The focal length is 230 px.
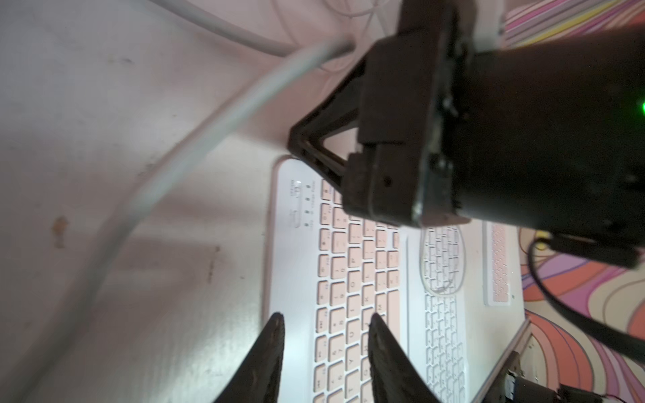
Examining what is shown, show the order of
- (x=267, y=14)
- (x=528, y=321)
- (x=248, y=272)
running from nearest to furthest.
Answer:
(x=248, y=272), (x=267, y=14), (x=528, y=321)

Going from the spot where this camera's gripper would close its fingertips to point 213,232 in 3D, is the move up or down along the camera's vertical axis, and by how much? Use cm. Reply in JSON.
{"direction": "up", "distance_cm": 3.4}

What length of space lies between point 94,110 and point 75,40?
0.085 feet

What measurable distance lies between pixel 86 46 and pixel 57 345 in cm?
10.5

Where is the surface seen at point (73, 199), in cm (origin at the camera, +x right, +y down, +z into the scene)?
(-9.4, 0.1, 8.4)

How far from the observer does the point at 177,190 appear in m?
0.106

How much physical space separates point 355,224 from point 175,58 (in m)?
0.145

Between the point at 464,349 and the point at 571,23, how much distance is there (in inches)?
31.64

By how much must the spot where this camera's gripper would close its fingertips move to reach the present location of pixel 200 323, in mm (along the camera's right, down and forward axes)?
(-59, 6, 12)

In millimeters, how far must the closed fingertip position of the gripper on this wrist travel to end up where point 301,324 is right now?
52

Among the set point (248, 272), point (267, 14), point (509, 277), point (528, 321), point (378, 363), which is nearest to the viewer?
point (378, 363)

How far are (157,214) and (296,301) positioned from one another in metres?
0.087

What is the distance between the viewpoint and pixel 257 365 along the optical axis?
0.066m

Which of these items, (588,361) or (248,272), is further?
(588,361)

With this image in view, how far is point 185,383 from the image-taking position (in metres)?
0.101

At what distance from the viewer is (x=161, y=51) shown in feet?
0.348

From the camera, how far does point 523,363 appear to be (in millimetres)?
498

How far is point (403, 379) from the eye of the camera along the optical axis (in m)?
0.061

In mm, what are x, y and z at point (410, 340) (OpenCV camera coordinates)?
(83, 128, 216)

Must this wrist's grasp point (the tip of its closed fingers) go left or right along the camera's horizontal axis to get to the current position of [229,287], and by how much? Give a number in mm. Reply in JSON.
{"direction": "left", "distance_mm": 49}

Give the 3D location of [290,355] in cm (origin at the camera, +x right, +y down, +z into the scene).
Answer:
(-2.0, 8.7, 13.3)

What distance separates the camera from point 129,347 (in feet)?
0.296

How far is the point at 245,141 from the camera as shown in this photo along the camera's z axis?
129 mm

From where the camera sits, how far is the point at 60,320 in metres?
0.080

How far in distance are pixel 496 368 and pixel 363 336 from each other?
37.0 centimetres

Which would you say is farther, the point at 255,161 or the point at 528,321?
the point at 528,321

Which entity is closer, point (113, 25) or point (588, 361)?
point (113, 25)
